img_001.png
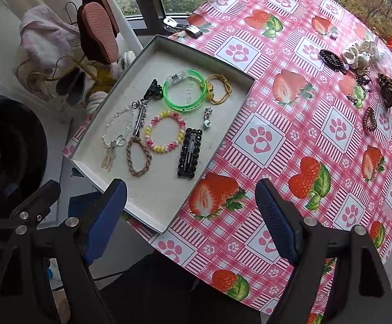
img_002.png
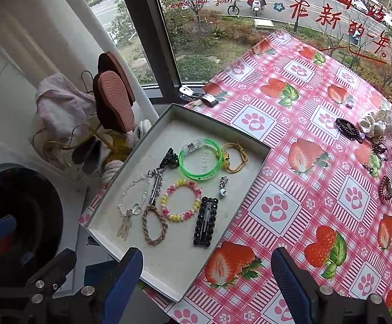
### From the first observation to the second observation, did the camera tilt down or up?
Up

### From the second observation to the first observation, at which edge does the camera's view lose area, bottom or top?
Top

